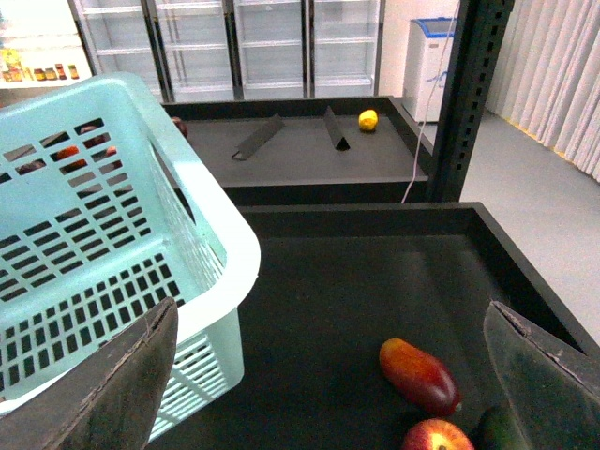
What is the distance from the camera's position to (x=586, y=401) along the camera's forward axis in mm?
68

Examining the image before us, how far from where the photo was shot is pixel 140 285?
42.8 cm

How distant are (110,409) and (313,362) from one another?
1.654 feet

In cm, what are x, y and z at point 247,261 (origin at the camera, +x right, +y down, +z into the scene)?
(-2.8, 1.6, 19.3)

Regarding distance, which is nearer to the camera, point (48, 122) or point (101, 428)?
point (101, 428)

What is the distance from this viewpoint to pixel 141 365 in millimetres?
79

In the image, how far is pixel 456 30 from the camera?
2.174 feet

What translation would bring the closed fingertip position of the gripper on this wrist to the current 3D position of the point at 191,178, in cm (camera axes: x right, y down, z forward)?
(-7.6, -5.4, 13.3)

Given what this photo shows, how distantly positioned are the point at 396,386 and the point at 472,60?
1.823ft

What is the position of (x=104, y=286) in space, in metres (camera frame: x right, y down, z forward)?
(-0.223, 0.065, 0.423)

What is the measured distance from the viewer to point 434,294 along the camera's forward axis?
665 millimetres

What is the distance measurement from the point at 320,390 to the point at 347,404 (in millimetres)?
41

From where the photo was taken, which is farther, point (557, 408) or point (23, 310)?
point (23, 310)

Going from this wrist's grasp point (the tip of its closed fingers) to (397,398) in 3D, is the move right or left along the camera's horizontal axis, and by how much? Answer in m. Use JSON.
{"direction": "right", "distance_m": 0.121}

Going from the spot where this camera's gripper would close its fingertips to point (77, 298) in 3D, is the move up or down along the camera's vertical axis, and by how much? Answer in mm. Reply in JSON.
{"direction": "down", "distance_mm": 54}

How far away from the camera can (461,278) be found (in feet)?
2.291

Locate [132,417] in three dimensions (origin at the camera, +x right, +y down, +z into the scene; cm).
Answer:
(-3.5, 4.0, 7.8)

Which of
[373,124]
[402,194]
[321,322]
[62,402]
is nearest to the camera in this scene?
[62,402]

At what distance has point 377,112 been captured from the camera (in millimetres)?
1437

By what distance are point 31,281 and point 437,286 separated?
0.611 m

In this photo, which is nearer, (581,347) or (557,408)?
(557,408)

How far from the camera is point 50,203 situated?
0.353 meters

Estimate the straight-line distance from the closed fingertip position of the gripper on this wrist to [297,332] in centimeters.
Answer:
51.0

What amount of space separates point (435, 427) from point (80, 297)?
0.425 m

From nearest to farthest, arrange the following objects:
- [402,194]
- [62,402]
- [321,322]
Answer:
[62,402]
[321,322]
[402,194]

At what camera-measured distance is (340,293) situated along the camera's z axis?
0.669m
